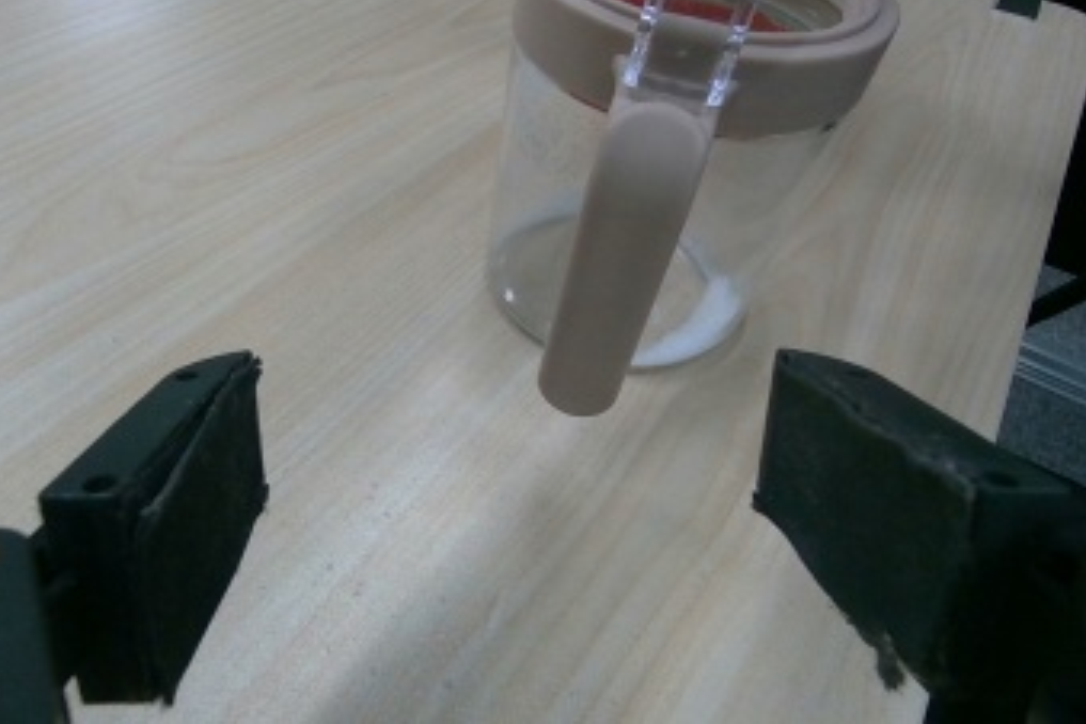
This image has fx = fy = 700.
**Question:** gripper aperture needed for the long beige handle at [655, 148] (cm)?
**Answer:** 1.8 cm.

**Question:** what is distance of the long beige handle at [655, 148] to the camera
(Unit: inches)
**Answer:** 4.5 in.

